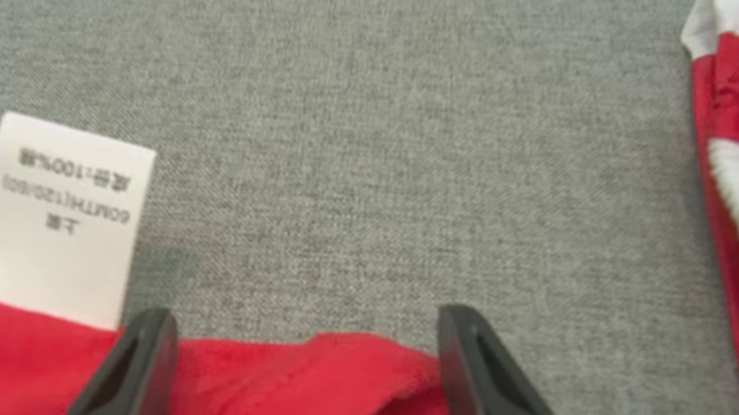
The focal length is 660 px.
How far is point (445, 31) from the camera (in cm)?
16.1
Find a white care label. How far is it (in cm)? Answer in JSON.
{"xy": [70, 177], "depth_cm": 10.2}
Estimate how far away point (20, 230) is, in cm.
10.5
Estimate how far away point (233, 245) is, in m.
0.13
